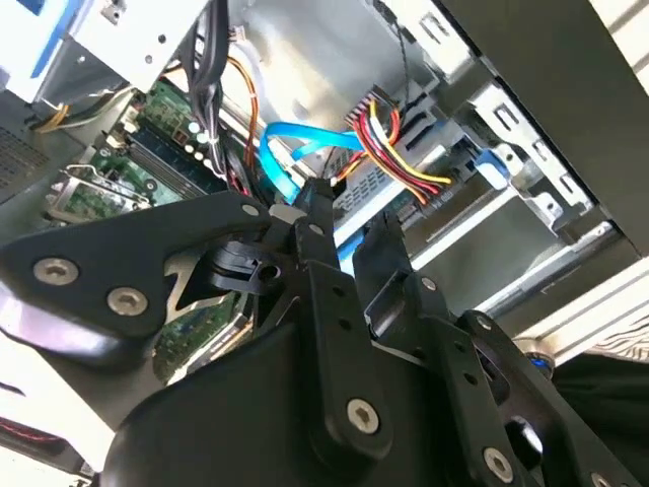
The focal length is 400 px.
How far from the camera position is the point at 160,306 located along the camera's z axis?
6.9 centimetres

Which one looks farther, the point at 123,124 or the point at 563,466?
the point at 123,124

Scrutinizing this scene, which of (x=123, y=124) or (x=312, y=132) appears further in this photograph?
(x=123, y=124)

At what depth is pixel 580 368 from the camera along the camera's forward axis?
70.7 centimetres

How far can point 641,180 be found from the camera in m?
0.172

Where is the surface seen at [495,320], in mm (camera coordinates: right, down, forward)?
(93, 42, 215)

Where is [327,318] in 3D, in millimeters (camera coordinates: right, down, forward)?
(1, 15, 79)

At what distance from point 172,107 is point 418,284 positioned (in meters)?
0.270

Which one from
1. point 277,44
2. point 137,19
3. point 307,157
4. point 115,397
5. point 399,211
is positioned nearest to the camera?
point 115,397

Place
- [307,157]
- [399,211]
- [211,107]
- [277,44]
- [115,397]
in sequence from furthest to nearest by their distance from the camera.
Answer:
[307,157] > [277,44] > [211,107] > [399,211] > [115,397]

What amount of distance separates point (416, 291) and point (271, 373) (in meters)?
0.057

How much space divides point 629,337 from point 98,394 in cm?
78.8

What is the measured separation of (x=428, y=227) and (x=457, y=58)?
0.281ft

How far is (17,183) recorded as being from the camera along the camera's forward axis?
0.882 ft

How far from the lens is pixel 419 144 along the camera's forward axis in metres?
0.218

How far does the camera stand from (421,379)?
8.6 centimetres

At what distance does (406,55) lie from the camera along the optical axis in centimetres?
30.5

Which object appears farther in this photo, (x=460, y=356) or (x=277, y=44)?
(x=277, y=44)

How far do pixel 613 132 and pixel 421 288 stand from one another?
0.379 feet

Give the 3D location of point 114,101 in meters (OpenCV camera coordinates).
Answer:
(-0.162, -0.109, 0.311)

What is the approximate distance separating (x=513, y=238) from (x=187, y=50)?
22.3 cm

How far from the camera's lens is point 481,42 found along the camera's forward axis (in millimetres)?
144

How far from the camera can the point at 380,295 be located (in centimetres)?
12.6
